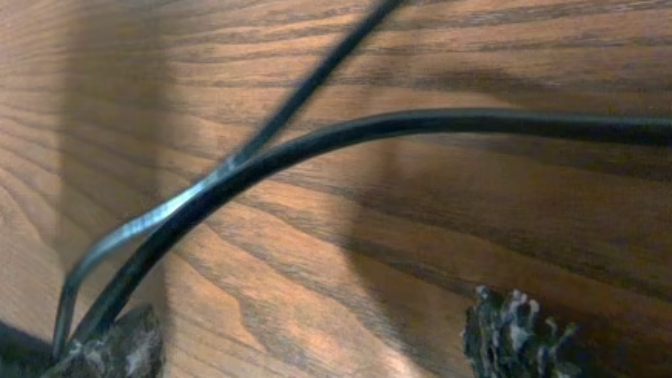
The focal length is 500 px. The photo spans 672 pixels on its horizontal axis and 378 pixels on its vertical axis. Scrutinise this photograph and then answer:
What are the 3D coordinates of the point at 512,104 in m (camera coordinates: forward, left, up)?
(0.100, -0.035, 0.017)

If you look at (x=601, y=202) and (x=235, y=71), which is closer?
(x=601, y=202)

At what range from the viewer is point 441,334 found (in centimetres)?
10.6

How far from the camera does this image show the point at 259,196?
0.146 m

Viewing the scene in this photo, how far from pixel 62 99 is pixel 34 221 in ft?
0.227

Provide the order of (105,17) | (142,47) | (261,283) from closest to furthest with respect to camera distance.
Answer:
(261,283) → (142,47) → (105,17)

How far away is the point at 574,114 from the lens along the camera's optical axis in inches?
3.63

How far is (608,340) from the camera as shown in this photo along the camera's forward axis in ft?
0.285

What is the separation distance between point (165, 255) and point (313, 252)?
7.2 cm

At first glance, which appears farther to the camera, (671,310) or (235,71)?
(235,71)

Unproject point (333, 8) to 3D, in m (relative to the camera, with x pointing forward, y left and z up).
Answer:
(0.133, 0.001, 0.049)

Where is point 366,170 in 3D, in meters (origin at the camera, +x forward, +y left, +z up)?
(0.122, -0.007, 0.005)

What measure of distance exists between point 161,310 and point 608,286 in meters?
0.142

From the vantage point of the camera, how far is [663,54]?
0.084 m

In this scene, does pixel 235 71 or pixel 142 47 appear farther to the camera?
pixel 142 47

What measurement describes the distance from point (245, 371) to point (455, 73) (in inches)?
3.93

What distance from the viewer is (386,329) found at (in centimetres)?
11.5

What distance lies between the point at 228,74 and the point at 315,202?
0.058 m

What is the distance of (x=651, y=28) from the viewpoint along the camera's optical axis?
0.085 meters

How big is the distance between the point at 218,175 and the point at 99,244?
0.088 metres

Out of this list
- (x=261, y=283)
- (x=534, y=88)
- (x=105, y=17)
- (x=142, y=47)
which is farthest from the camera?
(x=105, y=17)

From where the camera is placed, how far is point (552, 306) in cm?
9.3

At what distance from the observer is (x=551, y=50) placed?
9.6 cm
